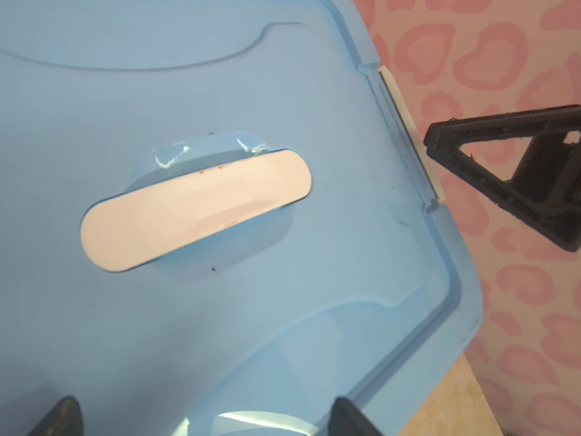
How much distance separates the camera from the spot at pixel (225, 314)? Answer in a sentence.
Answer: Along the camera's viewing axis, the spot at pixel (225, 314) is 12.9 centimetres out.
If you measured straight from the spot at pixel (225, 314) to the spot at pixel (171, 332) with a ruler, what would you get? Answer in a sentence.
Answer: The distance separating the spot at pixel (225, 314) and the spot at pixel (171, 332) is roughly 2.3 centimetres.
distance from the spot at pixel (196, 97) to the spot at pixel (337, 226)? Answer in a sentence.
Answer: The distance separating the spot at pixel (196, 97) and the spot at pixel (337, 226) is roughly 9.2 centimetres.
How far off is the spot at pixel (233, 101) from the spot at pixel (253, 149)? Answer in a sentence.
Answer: The direct distance between the spot at pixel (253, 149) and the spot at pixel (233, 101) works out to 2.4 centimetres.
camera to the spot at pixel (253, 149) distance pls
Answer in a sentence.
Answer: The z-distance from the camera to the spot at pixel (253, 149) is 16.1 centimetres.
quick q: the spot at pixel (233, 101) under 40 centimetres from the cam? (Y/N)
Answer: Y
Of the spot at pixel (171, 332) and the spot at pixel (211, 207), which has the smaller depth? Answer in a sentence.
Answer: Between the spot at pixel (171, 332) and the spot at pixel (211, 207), the one closer to the camera is the spot at pixel (171, 332).
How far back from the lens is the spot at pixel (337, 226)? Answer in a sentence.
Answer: The spot at pixel (337, 226) is at a depth of 18.5 centimetres.
